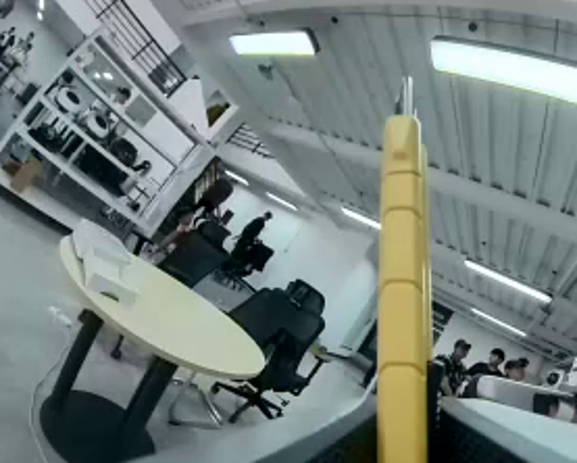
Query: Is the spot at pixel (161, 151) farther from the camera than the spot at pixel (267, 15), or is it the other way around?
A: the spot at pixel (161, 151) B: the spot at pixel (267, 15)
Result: A
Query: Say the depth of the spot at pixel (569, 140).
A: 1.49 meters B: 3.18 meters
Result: A
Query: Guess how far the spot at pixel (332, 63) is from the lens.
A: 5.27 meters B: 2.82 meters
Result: B
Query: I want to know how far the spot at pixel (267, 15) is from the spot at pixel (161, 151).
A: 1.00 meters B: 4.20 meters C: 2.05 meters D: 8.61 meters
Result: C
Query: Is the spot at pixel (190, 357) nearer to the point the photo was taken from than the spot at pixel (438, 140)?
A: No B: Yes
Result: B
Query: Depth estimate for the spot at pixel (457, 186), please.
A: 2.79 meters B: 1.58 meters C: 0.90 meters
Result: A
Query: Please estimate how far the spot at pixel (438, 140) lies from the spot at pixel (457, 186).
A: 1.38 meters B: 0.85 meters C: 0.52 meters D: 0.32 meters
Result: C
